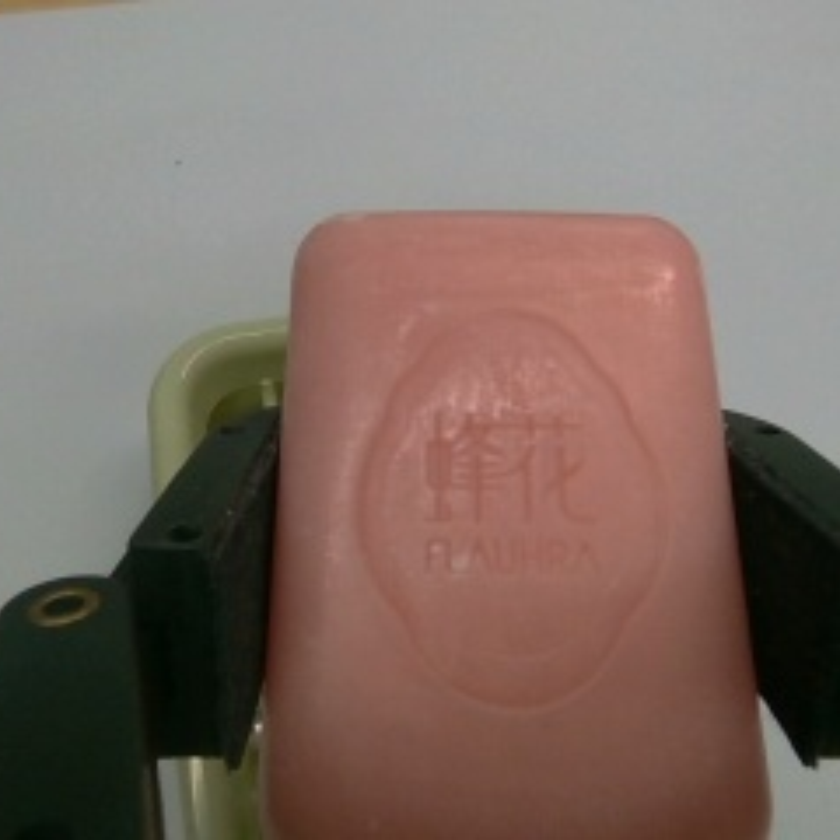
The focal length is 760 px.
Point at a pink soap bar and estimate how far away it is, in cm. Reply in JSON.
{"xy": [509, 680], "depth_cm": 7.4}
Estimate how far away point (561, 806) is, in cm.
7.1
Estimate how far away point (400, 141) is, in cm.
24.7
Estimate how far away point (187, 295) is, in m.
0.210
